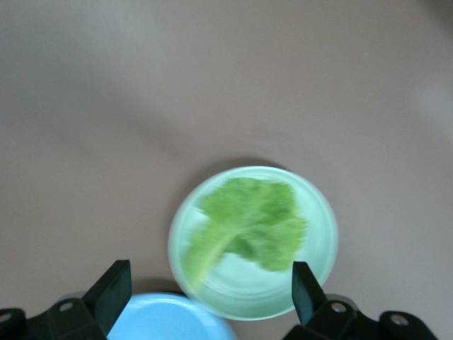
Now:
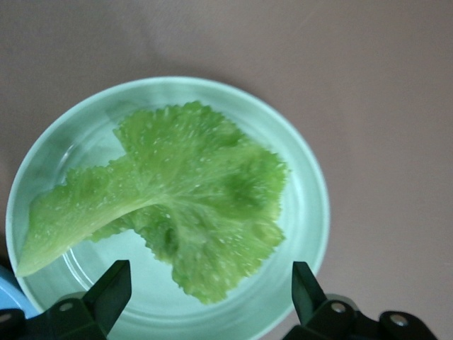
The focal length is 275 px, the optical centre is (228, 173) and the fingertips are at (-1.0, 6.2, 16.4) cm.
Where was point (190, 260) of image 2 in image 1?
[265, 254]
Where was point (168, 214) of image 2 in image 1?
[242, 237]
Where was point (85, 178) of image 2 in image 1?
[199, 238]
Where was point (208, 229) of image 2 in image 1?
[265, 235]
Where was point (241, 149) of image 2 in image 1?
[262, 189]
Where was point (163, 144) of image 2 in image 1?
[224, 205]
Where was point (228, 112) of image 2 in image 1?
[249, 174]
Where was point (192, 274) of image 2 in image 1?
[269, 261]
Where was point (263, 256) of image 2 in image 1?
[300, 236]
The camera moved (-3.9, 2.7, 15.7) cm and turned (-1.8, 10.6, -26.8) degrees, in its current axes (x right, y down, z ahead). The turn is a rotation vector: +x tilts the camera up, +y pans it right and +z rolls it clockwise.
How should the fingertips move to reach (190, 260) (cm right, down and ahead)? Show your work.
Same point in image 1: (265, 254)
Lens distortion: small
Without the rotation = (265, 254) rotated by (1.8, -10.6, 26.8) degrees = (177, 242)
Shift in y = 242 - 260 = -18 px
Pixels from centre = 242 - 173 = 69 px
Depth = (focal length * move down - pixels from centre * move ahead) / shift = (275 * 2.7 - 69 * 15.7) / (-18) = (742.5 - 1083.3) / (-18) = -340.8 / (-18) = 18.9 cm
Right of the camera = (x - centre x) * depth / focal length = (190 - 228) * 18.9 / 275 = -2.6 cm
Down from the camera = (y - centre y) * depth / focal length = (260 - 173) * 18.9 / 275 = 6.0 cm
Offset = (right, down, depth) - fingertips = (-2.6, 6.0, 18.9) - (-1.0, 6.2, 16.4) = (-1.6, -0.2, 2.5) cm
Would the fingertips close on that exact spot? no
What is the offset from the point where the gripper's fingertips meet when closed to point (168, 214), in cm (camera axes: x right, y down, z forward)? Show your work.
Same point in image 1: (242, 237)
Lens distortion: small
Without the rotation = (242, 237) rotated by (1.8, -10.6, 26.8) degrees = (164, 217)
Shift in x = 164 - 168 = -4 px, too small to triangulate
Depth by eye ~ 17.8 cm
Right of the camera = (x - centre x) * depth / focal length = (168 - 228) * 17.8 / 275 = -3.9 cm
Down from the camera = (y - centre y) * depth / focal length = (214 - 173) * 17.8 / 275 = 2.7 cm
Offset = (right, down, depth) - fingertips = (-3.9, 2.7, 17.8) - (-1.0, 6.2, 16.4) = (-2.9, -3.5, 1.4) cm
Would the fingertips close on that exact spot? no
